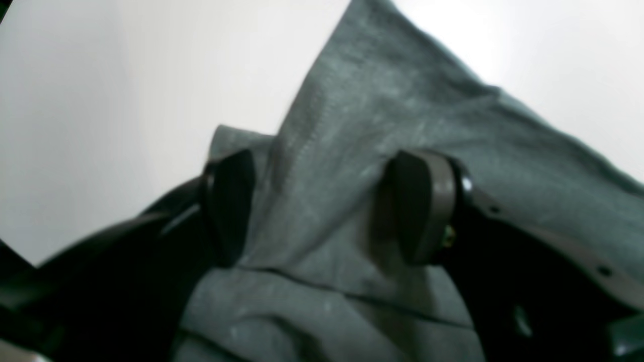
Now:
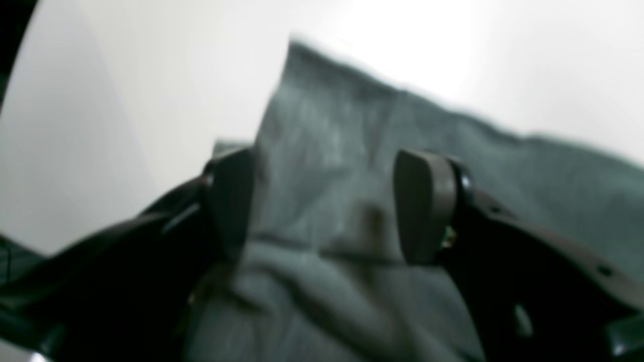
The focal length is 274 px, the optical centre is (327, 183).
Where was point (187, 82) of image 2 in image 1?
[212, 42]
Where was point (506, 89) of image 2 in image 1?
[628, 130]
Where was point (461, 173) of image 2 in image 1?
on the gripper
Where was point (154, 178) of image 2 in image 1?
[144, 162]
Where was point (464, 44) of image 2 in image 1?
[583, 62]
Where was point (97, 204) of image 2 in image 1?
[60, 184]
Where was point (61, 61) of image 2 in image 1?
out of view
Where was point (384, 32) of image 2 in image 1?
[485, 27]
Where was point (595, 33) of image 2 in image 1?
out of view
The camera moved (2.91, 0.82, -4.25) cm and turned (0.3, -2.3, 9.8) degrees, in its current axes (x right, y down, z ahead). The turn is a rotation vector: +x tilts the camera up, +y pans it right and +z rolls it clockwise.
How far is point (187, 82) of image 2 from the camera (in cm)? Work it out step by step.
In image 1: (212, 42)
Lens distortion: small
Without the rotation = (212, 42) rotated by (-0.3, 2.3, -9.8) degrees = (203, 66)
Disparity in x = 203 - 187 = 16 px
Pixels from centre = 203 - 327 = -124 px
Depth = (focal length * move right - pixels from centre * move ahead) / disparity = (274 * 2.91 - (-124) * (-4.25)) / 16 = (797.34 - 527) / 16 = 270.34 / 16 = 16.9 cm
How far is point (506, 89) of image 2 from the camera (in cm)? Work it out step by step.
In image 1: (628, 130)
Lens distortion: too large to triangulate
Depth by eye: about 15.5 cm
